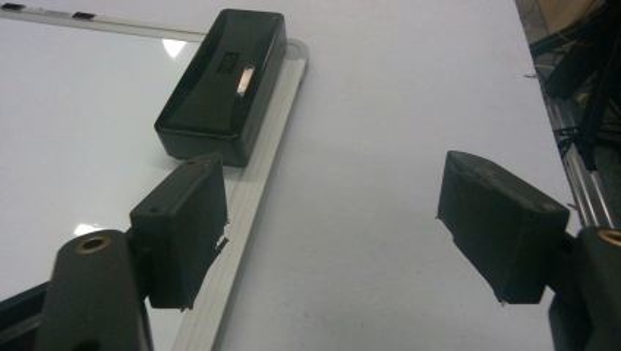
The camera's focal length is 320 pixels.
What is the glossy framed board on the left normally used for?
Writing on with markers

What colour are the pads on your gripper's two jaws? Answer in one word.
Black

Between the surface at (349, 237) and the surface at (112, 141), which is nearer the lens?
surface at (349, 237)

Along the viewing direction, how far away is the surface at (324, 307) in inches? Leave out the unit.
6.1

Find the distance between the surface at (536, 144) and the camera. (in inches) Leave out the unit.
8.6

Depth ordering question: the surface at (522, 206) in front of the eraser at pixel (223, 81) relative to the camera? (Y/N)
Y

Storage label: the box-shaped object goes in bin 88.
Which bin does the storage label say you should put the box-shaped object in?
Bin 88

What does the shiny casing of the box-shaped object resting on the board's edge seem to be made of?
Hard plastic

